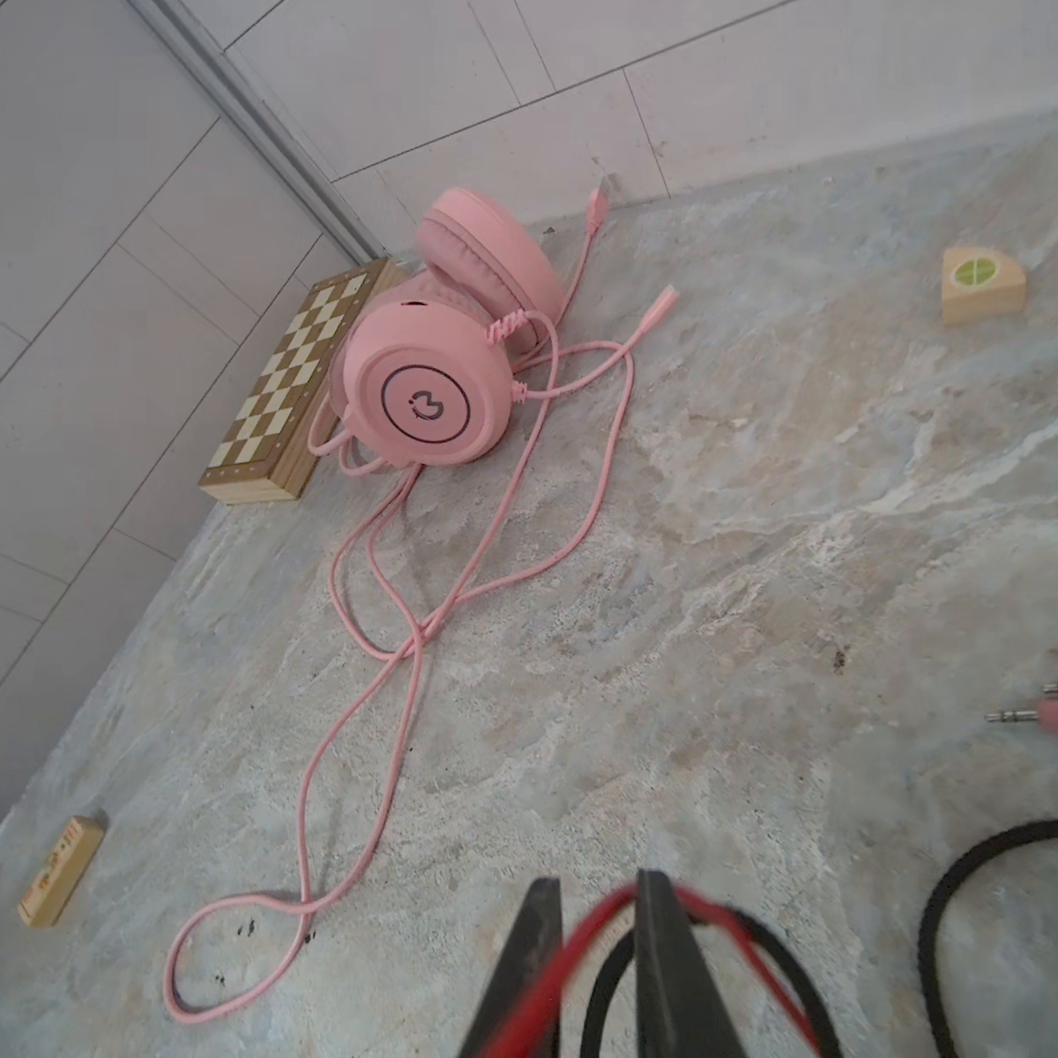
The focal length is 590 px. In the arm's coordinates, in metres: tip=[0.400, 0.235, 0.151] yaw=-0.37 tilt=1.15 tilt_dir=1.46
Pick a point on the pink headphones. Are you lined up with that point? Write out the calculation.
Pink headphones: pixel (427, 392)
Where the gripper would land if it went straight down: (792, 962)
Gap right in the image ~ -0.145 m
Gap up in the image ~ 0.269 m
Image right, in the arm's axes = (cos(yaw), sin(yaw)) = (cos(-0.37), sin(-0.37)) = (0.932, -0.362)
Image up, in the arm's axes = (-sin(yaw), cos(yaw)) = (0.362, 0.932)
Move = gap right * image right + gap up * image up = -0.145 * (0.932, -0.362) + 0.269 * (0.362, 0.932) = (-0.038, 0.303) m
Target = tip + move = (0.400, 0.235) + (-0.038, 0.303) = (0.362, 0.538) m
Distance to move = sqrt((-0.038)**2 + 0.303**2) = 0.305 m
Lined up (within 0.02 m)? 0.305 >= 0.02, so no
